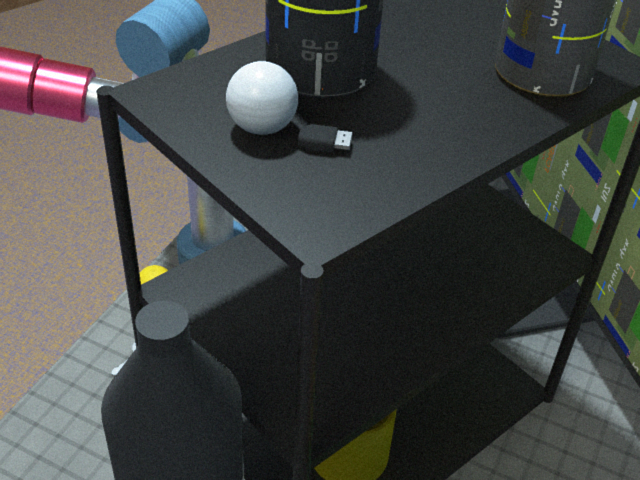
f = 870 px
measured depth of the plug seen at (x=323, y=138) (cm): 51
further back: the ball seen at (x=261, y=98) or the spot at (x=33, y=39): spot at (x=33, y=39)
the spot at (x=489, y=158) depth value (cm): 52
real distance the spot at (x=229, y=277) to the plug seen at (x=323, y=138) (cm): 21
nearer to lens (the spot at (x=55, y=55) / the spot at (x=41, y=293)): spot at (x=41, y=293)
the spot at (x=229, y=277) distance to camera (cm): 69
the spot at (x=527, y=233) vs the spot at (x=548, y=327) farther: spot at (x=548, y=327)
